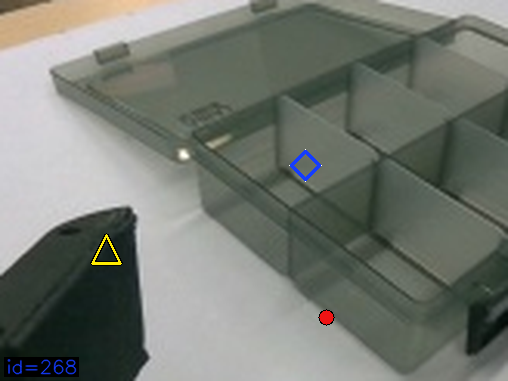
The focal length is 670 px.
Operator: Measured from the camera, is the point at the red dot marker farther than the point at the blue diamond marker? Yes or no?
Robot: No.
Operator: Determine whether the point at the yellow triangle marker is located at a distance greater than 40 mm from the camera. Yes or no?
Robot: Yes.
